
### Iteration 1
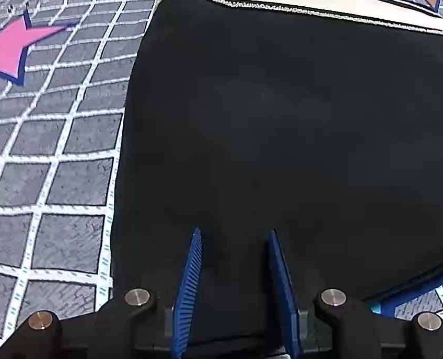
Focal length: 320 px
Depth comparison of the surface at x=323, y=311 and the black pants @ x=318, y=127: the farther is the black pants @ x=318, y=127.
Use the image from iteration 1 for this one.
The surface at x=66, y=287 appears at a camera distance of 12.7 centimetres.

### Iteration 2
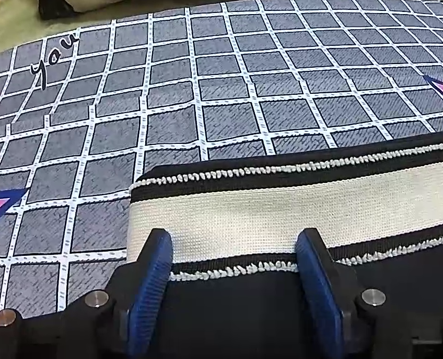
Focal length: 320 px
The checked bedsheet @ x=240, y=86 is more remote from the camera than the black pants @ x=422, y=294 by 14.1 centimetres.
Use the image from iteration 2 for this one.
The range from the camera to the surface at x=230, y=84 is 24.8 centimetres.
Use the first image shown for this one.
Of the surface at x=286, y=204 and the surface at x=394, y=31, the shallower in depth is the surface at x=286, y=204.
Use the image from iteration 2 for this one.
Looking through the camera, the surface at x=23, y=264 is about 15.6 centimetres away.
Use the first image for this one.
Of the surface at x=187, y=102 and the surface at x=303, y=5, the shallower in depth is the surface at x=187, y=102.
